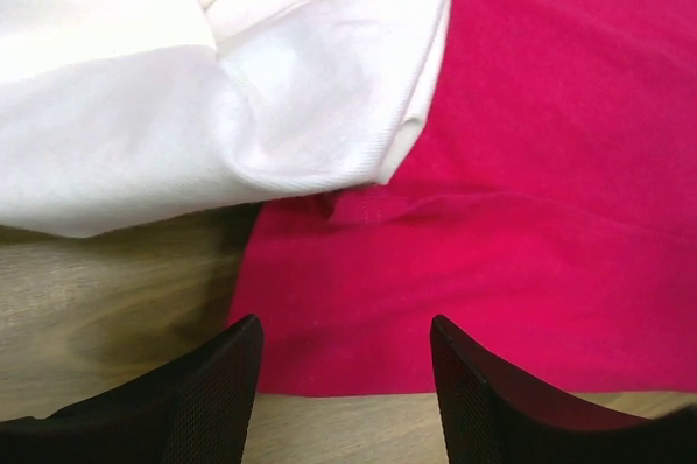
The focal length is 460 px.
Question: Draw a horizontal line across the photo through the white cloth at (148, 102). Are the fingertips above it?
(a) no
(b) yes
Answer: (a) no

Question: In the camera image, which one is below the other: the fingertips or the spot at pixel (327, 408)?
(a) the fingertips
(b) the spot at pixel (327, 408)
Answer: (b) the spot at pixel (327, 408)

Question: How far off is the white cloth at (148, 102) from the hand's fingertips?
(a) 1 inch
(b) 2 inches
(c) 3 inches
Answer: (c) 3 inches

